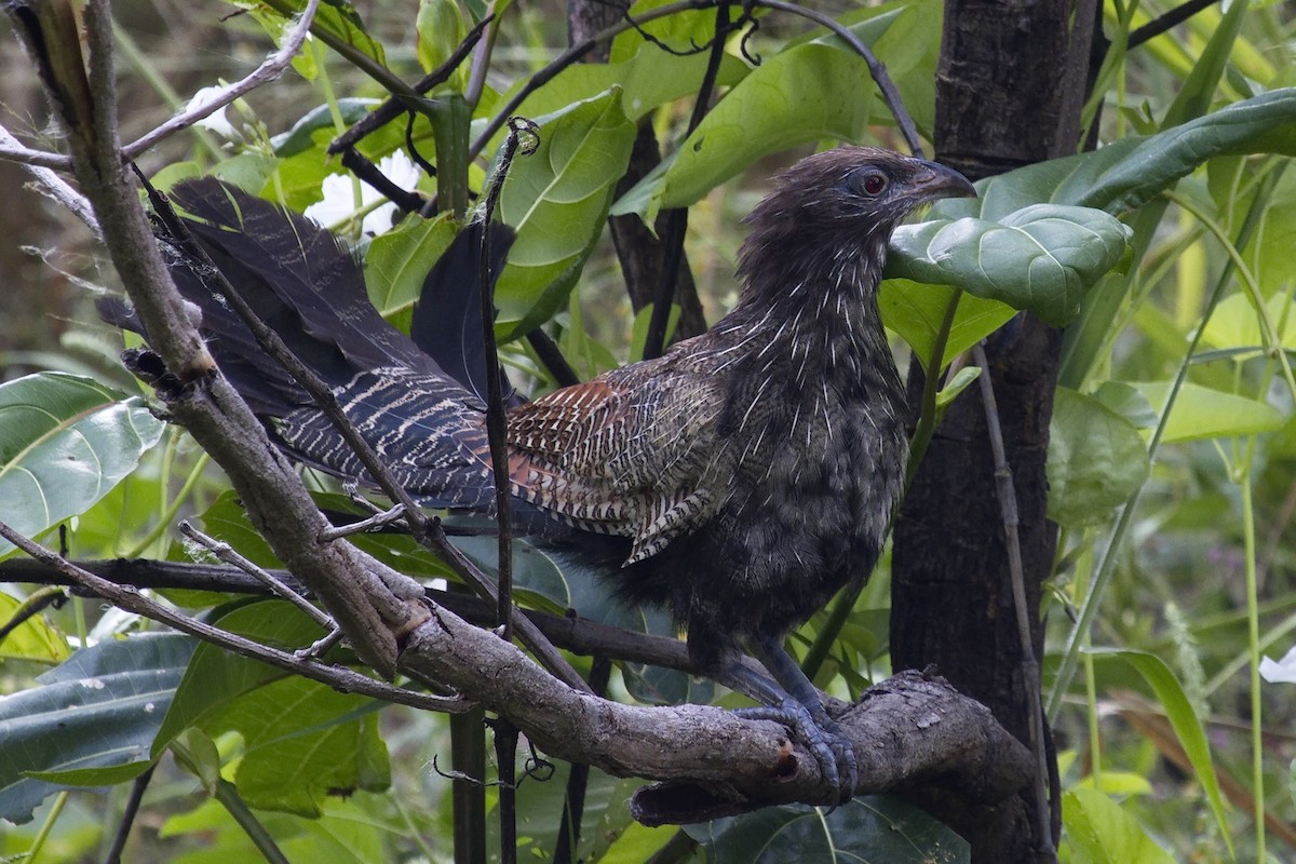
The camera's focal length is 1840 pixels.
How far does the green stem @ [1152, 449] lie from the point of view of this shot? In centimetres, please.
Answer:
80.7 cm or so.
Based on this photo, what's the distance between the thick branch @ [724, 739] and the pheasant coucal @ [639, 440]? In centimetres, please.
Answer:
Looks like 21.9 cm.
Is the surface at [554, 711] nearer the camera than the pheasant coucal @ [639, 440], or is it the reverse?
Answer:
The nearer one is the surface at [554, 711].
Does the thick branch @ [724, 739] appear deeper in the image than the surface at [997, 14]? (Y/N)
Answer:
N
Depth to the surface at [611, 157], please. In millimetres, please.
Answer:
It's 819 mm away.
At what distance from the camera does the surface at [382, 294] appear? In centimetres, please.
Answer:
Approximately 86.0 cm.
